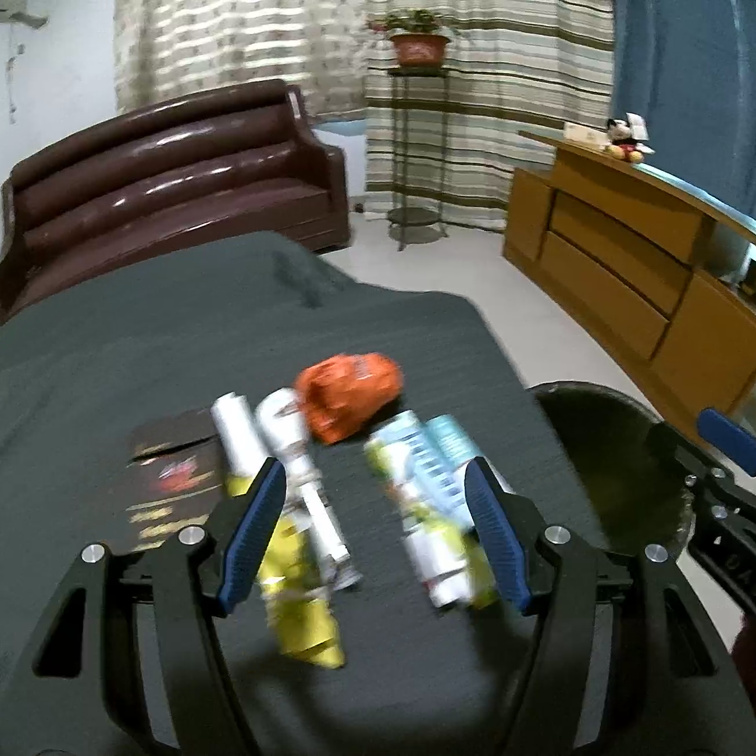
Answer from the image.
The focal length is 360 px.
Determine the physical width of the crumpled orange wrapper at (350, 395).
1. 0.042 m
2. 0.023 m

1

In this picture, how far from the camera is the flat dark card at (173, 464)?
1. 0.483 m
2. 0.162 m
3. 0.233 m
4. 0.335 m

2

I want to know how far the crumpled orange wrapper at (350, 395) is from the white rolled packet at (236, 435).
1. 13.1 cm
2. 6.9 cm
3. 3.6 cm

2

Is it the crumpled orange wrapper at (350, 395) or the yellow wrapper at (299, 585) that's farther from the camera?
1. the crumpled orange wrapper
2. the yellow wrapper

1

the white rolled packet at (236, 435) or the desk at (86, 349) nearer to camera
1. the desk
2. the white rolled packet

2

